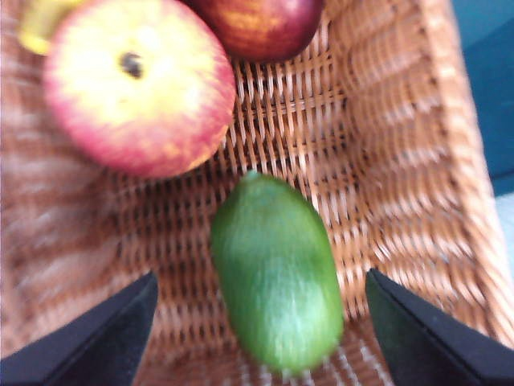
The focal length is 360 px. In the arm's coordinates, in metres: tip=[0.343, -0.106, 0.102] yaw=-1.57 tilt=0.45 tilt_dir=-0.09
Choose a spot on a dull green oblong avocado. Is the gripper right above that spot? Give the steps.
Dull green oblong avocado: at (278, 274)
Where the gripper would land: (264, 275)
Offset right in the image ≈ 0.005 m
Offset up in the image ≈ 0.000 m
Image right, in the arm's axes = (cos(yaw), sin(yaw)) = (cos(-1.57), sin(-1.57)) = (0.001, -1.000)
Image up, in the arm's axes = (-sin(yaw), cos(yaw)) = (1.000, 0.001)
Move = offset right * image right + offset up * image up = 0.005 * (0.001, -1.000) + 0.000 * (1.000, 0.001) = (0.000, -0.005) m
Goal = tip + move = (0.343, -0.106) + (0.000, -0.005) = (0.343, -0.111) m
Distance to move = sqrt(0.000^2 + (-0.005)^2) = 0.005 m
Lined up (within 0.02 m)? 0.005 < 0.02, so yes
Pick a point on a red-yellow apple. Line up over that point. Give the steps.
Red-yellow apple: at (137, 84)
Where the gripper would land: (264, 275)
Offset right in the image ≈ -0.043 m
Offset up in the image ≈ 0.067 m
Image right, in the arm's axes = (cos(yaw), sin(yaw)) = (cos(-1.57), sin(-1.57)) = (0.001, -1.000)
Image up, in the arm's axes = (-sin(yaw), cos(yaw)) = (1.000, 0.001)
Move = offset right * image right + offset up * image up = -0.043 * (0.001, -1.000) + 0.067 * (1.000, 0.001) = (0.067, 0.043) m
Goal = tip + move = (0.343, -0.106) + (0.067, 0.043) = (0.410, -0.063) m
Distance to move = sqrt(0.067^2 + 0.043^2) = 0.080 m
Lined up to begin with (within 0.02 m)? 0.080 >= 0.02, so no
